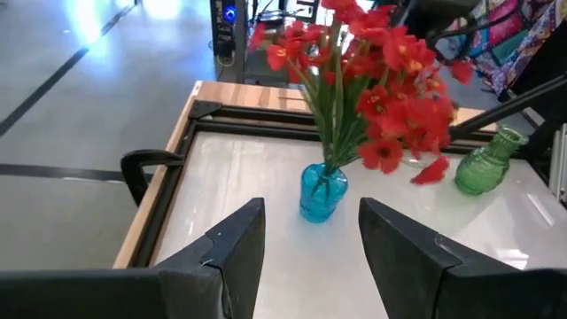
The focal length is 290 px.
The bushy red spray at (376, 80) is positioned to the gripper's right.
The remaining forward travel before the fingers are even with the smaller blue vase at (321, 191) is 26 cm.
Relative to the end effector, the smaller blue vase at (321, 191) falls on the right.
Only counting the approach direction, the bushy red spray at (376, 80) is forward of the fingertip plane by 16 cm.
